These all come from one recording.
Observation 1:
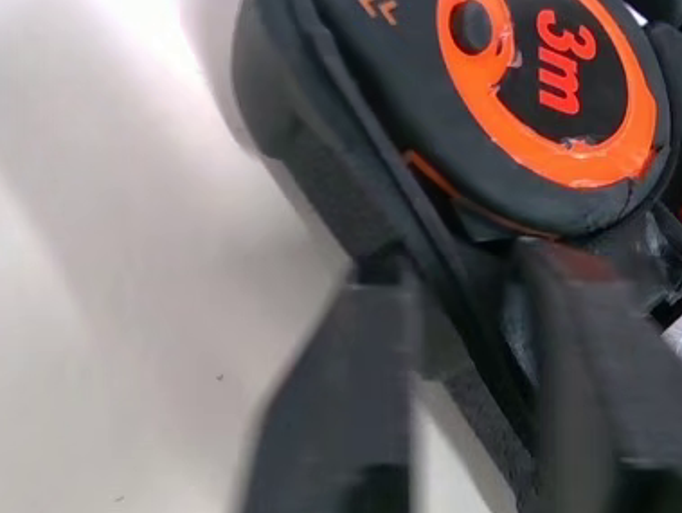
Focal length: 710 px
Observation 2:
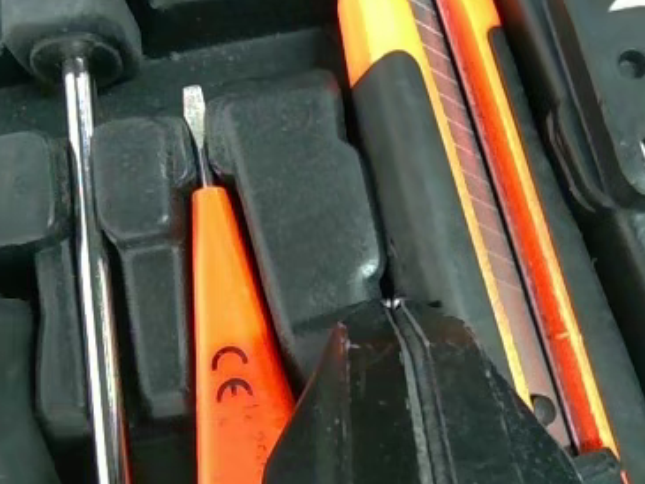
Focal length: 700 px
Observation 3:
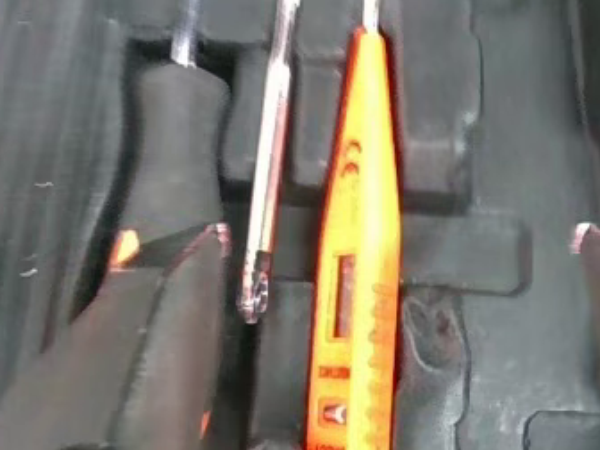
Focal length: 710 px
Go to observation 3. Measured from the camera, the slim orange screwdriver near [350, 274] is 146 mm away.
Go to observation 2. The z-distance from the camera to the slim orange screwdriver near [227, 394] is 102 mm.
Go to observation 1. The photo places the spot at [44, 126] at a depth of 112 mm.
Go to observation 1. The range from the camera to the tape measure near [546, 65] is 108 mm.
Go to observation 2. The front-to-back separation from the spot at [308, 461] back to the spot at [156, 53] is 70 mm.
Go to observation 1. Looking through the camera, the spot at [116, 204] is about 113 mm away.
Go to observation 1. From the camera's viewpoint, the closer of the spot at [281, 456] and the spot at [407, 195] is the spot at [281, 456].
